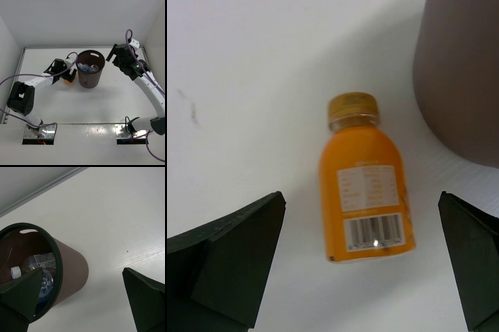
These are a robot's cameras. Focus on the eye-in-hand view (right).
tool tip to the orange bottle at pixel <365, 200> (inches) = 0.7
